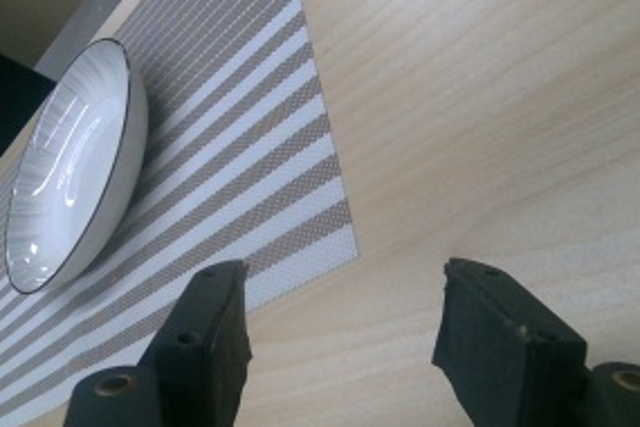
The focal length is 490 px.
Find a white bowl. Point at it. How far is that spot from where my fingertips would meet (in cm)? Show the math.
Where the fingertips would meet: pixel (338, 298), depth: about 11.2 cm
White bowl: pixel (81, 162), depth: about 37.6 cm
Forward = object depth - fingertip depth = 37.6 - 11.2 = 26.4 cm
Right of the fingertips: about -17.7 cm
Down from the fingertips: about -8.5 cm
Distance = sqrt(forward^2 + right^2 + down^2) = sqrt(26.4^2 + (-17.7)^2 + (-8.5)^2) = 32.9 cm
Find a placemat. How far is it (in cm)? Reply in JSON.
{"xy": [239, 198], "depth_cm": 23.8}
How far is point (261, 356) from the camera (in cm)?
20.5
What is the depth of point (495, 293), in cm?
8.4
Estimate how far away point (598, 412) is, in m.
0.062
